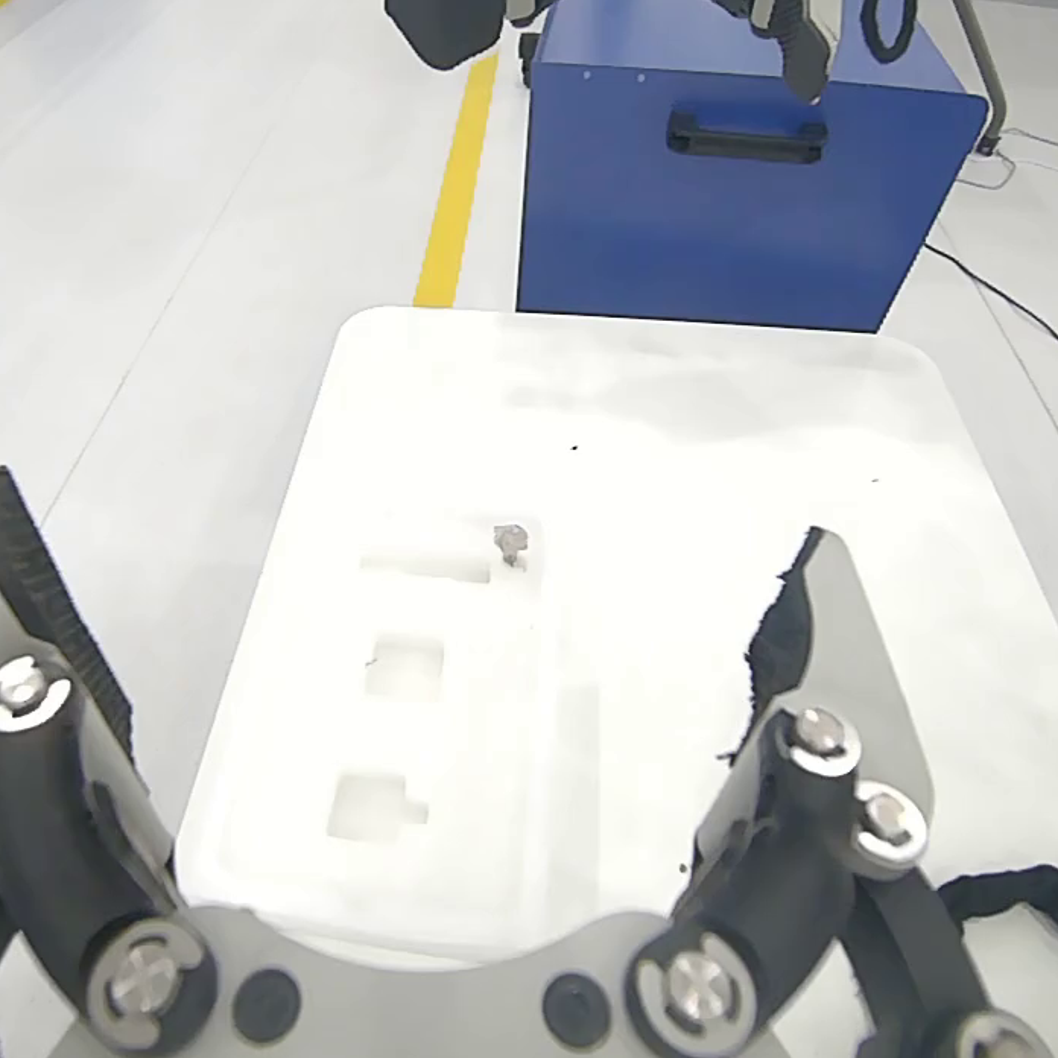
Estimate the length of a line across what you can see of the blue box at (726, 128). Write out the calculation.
Actual size ≈ 40.6 cm
Edge pixels: (530, 117), (973, 143)
Size in pixels = √((973 − 530)² + (143 − 117)²) = 444 px
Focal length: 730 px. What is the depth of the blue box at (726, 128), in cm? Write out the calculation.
Distance = focal length × actual size / size in pixels = 730 × 40.6 / 444 = 66.8 cm
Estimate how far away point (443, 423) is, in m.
0.669
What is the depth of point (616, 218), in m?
0.761
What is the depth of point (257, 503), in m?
1.395
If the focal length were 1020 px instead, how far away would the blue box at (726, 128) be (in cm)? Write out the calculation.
Distance = focal length × actual size / size in pixels = 1020 × 40.6 / 444 = 93.3 cm
